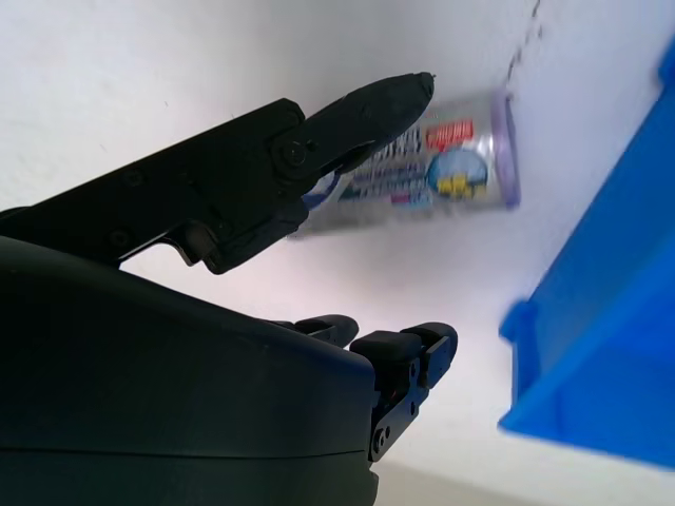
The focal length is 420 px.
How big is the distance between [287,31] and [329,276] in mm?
178

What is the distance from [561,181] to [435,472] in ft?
1.498

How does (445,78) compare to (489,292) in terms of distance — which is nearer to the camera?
(445,78)

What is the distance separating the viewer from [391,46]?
0.652 feet

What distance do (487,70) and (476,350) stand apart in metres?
0.224

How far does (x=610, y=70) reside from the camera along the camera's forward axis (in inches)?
7.06

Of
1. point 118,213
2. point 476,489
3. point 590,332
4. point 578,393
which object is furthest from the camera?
point 476,489

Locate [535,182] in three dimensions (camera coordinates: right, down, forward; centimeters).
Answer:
(10.2, -3.8, 22.2)

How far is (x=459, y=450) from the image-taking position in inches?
18.60

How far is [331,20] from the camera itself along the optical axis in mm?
199

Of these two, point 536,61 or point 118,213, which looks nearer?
point 118,213

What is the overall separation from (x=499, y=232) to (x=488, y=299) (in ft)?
0.211

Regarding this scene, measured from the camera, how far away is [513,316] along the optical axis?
0.293 meters

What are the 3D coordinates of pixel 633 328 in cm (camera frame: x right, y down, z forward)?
(19.0, 4.9, 27.1)

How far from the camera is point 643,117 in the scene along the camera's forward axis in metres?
0.189

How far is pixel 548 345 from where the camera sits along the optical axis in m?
0.229

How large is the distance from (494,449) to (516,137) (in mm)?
368

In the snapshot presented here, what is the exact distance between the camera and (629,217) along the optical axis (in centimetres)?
17.8

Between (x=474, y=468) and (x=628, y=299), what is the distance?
41.1 centimetres

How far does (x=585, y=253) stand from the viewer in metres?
0.212

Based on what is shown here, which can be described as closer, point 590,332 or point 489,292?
point 590,332

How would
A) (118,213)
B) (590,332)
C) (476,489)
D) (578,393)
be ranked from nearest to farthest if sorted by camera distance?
(118,213)
(590,332)
(578,393)
(476,489)

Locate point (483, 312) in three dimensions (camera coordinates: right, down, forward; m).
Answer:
(0.102, 0.043, 0.307)
